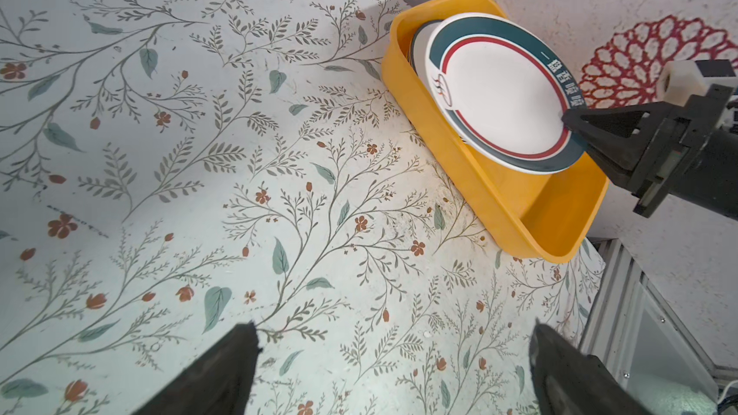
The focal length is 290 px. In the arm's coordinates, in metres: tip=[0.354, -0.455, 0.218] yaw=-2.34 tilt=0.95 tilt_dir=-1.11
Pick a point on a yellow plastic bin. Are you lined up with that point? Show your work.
Yellow plastic bin: at (536, 211)
Where the gripper would land, going straight down: (293, 321)
Offset right in the picture ≈ 0.345 m
Offset up in the picture ≈ 0.137 m
Picture right, in the arm's axes = (cos(yaw), sin(yaw)) = (cos(-2.34), sin(-2.34)) = (-0.696, -0.718)
Picture up, in the arm's axes = (-sin(yaw), cos(yaw)) = (0.718, -0.696)
Move = offset right * picture right + offset up * picture up = 0.345 * (-0.696, -0.718) + 0.137 * (0.718, -0.696) = (-0.142, -0.343) m
Goal = tip + move = (0.354, -0.455) + (-0.142, -0.343) = (0.212, -0.798) m
Distance to move = sqrt((-0.142)^2 + (-0.343)^2) = 0.371 m
Lined up (within 0.02 m)? 0.371 >= 0.02, so no
